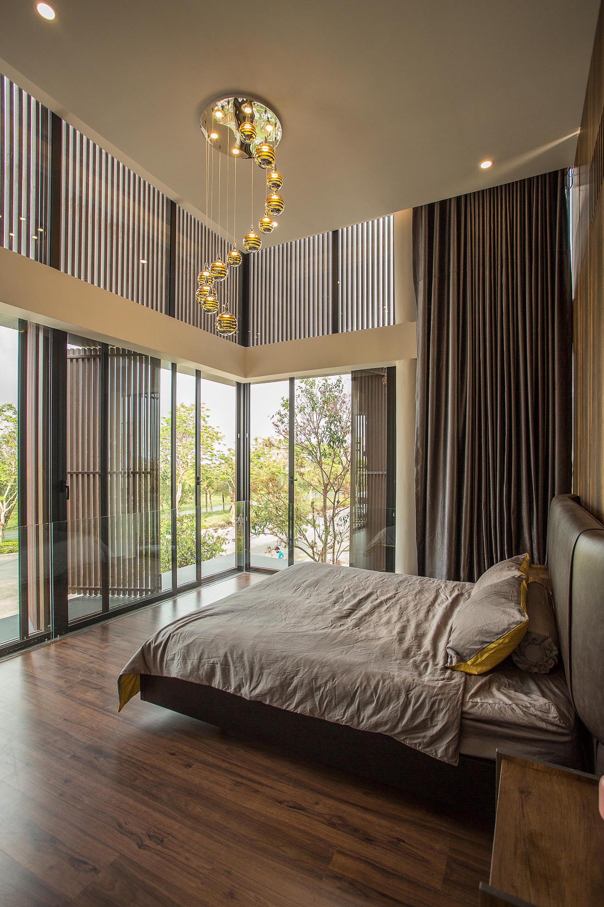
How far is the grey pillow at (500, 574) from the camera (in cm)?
248.2
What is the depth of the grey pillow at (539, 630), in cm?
176.4
